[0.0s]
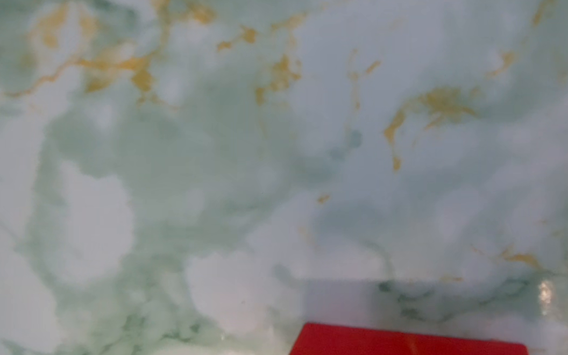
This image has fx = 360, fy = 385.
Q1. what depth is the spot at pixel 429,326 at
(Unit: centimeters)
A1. about 9.3 cm

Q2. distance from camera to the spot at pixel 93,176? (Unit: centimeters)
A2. about 12.0 cm

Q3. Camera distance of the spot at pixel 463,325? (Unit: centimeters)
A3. about 8.9 cm

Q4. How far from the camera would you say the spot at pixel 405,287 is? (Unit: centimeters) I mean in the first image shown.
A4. about 9.3 cm

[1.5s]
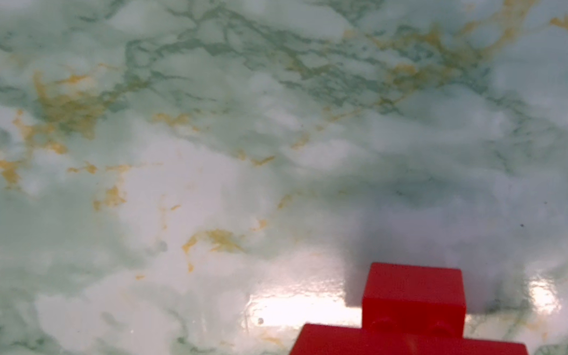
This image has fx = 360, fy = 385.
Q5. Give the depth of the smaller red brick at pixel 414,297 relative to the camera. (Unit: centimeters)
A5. about 9.6 cm

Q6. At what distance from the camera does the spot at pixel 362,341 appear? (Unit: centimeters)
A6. about 9.3 cm

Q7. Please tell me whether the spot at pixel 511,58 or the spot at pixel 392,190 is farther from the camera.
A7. the spot at pixel 392,190

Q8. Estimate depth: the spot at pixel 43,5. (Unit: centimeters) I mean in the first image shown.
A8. about 11.1 cm

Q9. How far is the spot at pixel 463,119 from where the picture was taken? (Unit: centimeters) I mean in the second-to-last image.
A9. about 7.7 cm

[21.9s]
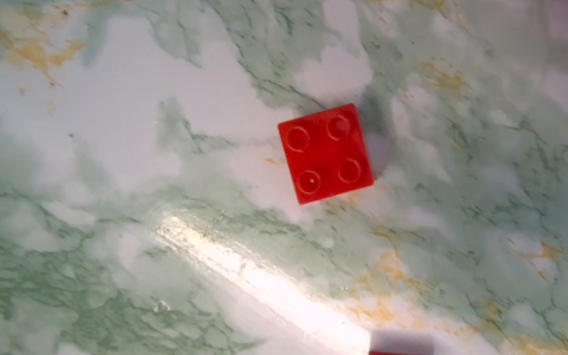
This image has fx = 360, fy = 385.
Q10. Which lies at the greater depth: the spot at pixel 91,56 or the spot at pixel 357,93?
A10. the spot at pixel 91,56

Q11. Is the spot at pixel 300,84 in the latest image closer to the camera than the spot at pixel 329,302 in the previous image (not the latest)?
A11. no

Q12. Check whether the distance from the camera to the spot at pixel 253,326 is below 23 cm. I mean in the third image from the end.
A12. yes

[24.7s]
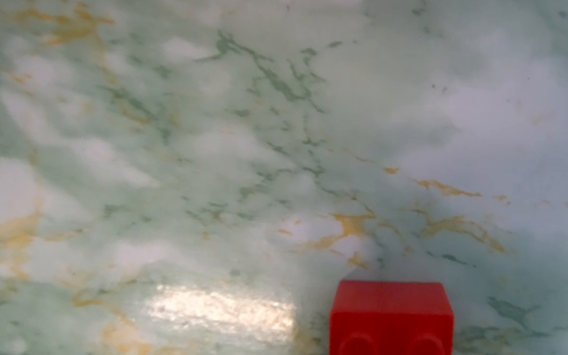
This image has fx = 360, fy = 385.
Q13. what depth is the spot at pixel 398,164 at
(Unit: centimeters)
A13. about 10.0 cm

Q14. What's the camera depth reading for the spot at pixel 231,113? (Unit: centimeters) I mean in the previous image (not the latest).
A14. about 17.8 cm

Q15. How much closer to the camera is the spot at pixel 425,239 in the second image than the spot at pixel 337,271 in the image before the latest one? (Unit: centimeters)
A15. 5.8 cm

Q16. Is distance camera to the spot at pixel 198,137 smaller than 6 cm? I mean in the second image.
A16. no

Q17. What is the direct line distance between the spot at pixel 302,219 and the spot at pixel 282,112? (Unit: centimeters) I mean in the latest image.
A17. about 2.9 cm

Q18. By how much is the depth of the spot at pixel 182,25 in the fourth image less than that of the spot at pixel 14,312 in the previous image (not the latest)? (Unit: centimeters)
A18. 9.7 cm

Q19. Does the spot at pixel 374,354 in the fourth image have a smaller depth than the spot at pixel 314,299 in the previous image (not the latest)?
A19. yes

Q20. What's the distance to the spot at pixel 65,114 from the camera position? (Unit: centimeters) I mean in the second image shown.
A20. about 14.3 cm

